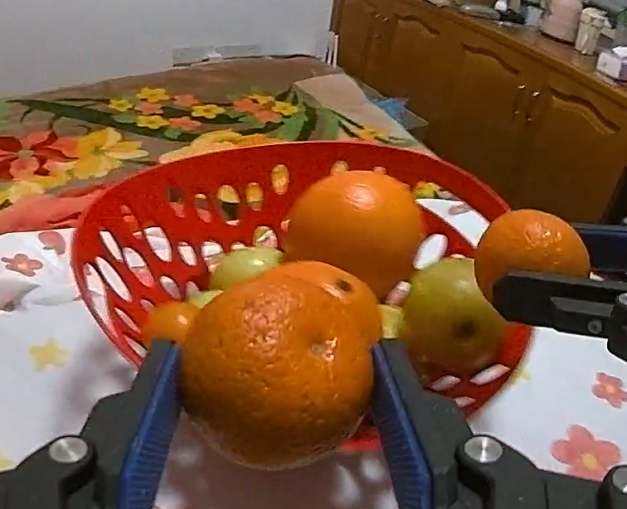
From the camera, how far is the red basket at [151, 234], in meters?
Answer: Roughly 0.300 m.
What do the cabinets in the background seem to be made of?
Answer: They seem to be made of brown wood.
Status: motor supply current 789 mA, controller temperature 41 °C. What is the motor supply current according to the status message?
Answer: The motor supply current is 789 mA.
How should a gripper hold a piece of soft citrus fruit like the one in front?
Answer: Hold it with gentle, even pressure so the peel isn't bruised or split.
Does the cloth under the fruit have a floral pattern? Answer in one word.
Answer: Yes
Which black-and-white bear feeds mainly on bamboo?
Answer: The giant panda
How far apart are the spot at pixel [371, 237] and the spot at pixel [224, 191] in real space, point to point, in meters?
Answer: The distance is about 0.122 m.
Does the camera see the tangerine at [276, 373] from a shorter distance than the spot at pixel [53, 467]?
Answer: nope
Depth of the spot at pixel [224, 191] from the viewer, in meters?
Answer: 0.348 m, roughly.
